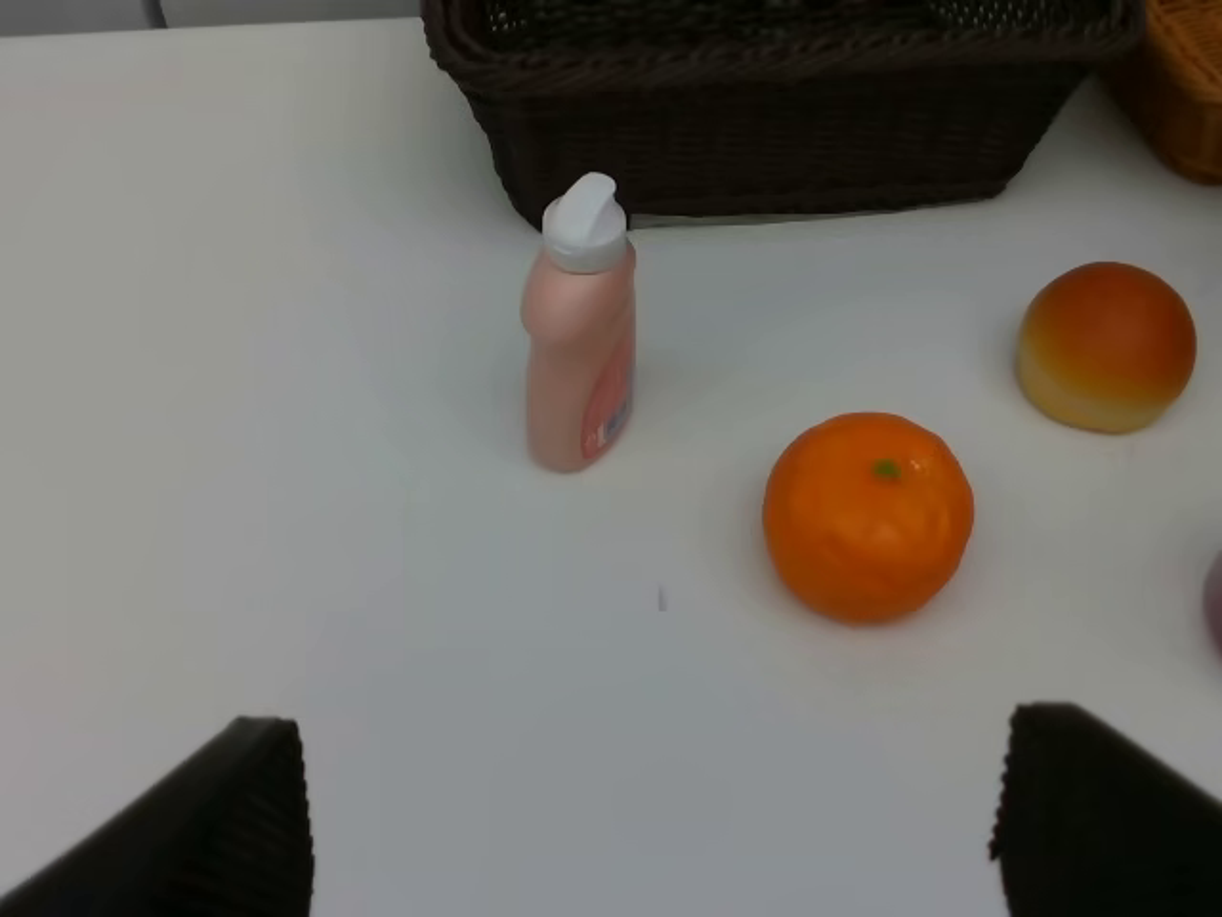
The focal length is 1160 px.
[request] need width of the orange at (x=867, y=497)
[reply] About 71 mm.
